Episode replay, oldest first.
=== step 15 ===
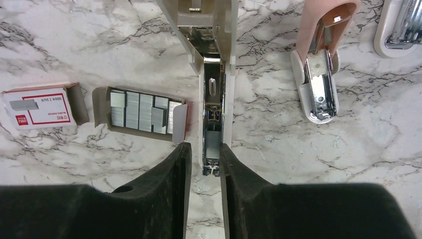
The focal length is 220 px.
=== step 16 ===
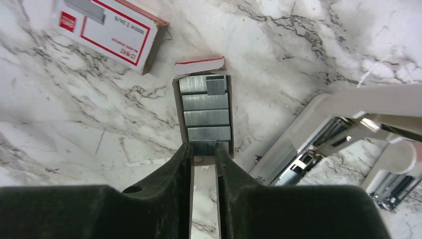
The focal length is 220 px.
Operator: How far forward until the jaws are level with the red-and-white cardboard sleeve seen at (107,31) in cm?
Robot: Approx. 5.3 cm
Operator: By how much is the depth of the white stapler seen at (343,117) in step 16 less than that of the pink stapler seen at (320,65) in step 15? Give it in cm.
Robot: 3.2 cm
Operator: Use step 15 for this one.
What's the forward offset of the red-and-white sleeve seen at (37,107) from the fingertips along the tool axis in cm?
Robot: Approx. 5.4 cm
